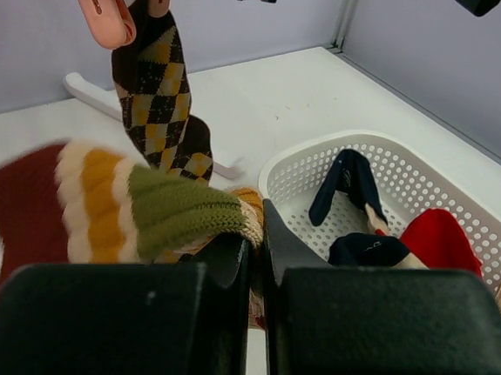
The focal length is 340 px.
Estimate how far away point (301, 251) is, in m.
0.089
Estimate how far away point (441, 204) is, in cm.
43.9
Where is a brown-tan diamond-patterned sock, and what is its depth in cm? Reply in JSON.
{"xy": [172, 137], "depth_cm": 31.2}
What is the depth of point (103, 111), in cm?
56.8
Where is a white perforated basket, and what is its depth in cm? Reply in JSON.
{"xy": [412, 188], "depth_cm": 46.6}
